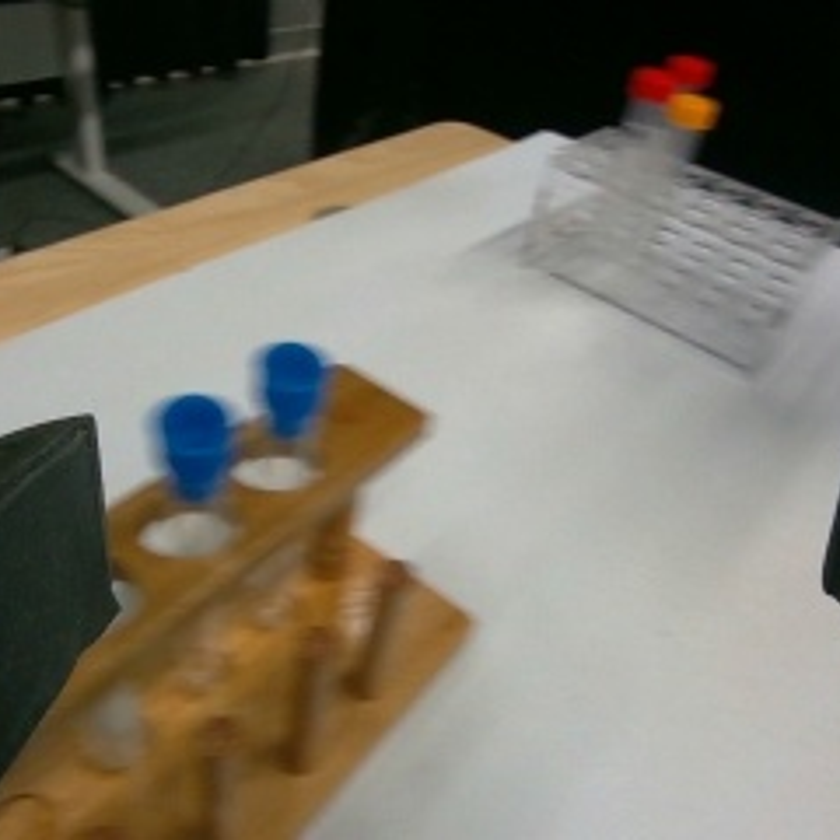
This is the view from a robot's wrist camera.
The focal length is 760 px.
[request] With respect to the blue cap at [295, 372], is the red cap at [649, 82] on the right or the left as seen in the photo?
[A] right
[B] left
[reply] [A]
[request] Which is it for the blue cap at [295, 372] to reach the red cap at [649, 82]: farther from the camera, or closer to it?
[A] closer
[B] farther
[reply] [B]
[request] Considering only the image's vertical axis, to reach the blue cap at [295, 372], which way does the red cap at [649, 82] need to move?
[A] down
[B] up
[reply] [A]
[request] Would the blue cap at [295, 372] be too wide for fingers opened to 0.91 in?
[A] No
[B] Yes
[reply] [A]
